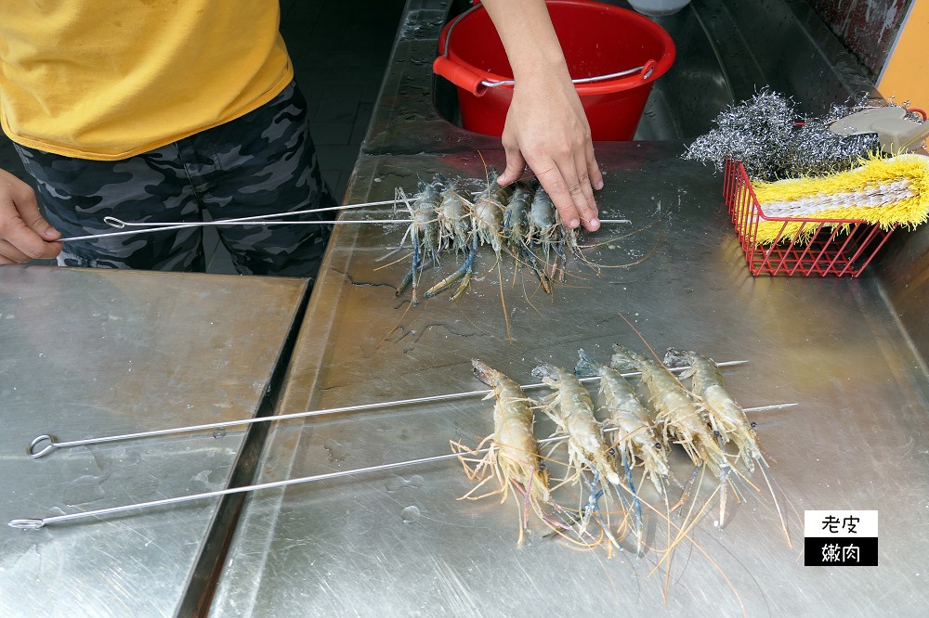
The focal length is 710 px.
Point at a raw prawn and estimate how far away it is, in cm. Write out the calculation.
Position in the image: (726, 415)
Edge pixels: (685, 350), (791, 543)
Span in the image = √((791 - 685)² + (543 - 350)²) = 220 px
Physical span ≈ 17.4 cm
Depth = focal length × physical span / span in the image = 710 × 17.4 / 220 = 56.2 cm
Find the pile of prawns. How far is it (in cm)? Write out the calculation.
Position in the image: (613, 442)
Edge pixels: (460, 456), (752, 431)
Span in the image = √((752 - 460)² + (456 - 431)²) = 293 px
Physical span ≈ 22.7 cm
Depth = focal length × physical span / span in the image = 710 × 22.7 / 293 = 55.0 cm
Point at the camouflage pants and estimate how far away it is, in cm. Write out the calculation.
Position in the image: (192, 189)
Edge pixels: (45, 212), (323, 184)
Span in the image = √((323 - 45)² + (212 - 184)²) = 279 px
Physical span ≈ 30.9 cm
Depth = focal length × physical span / span in the image = 710 × 30.9 / 279 = 78.6 cm
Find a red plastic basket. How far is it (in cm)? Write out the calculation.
Position in the image: (791, 250)
Edge pixels: (726, 205), (870, 261)
Span in the image = √((870 - 726)² + (261 - 205)²) = 155 px
Physical span ≈ 14.8 cm
Depth = focal length × physical span / span in the image = 710 × 14.8 / 155 = 67.8 cm
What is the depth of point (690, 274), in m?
0.688
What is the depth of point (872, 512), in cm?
51.7
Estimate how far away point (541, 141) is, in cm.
65.2
